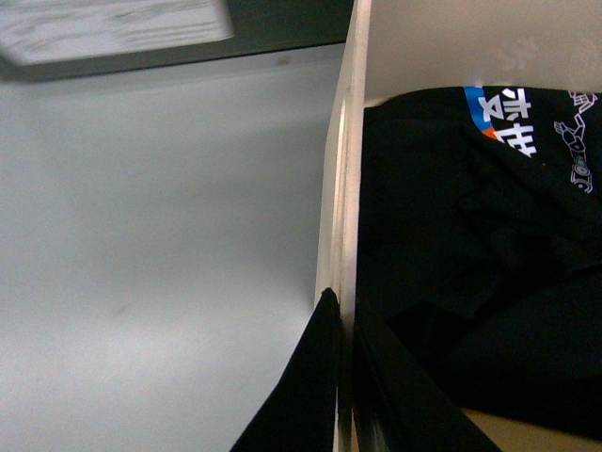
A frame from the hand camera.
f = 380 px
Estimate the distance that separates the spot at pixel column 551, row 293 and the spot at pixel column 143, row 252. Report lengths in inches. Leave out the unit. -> 13.1
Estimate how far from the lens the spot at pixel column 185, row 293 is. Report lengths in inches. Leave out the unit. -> 13.8
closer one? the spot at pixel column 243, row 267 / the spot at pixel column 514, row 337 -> spot at pixel column 514, row 337
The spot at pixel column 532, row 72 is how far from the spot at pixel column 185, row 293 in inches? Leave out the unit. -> 12.7
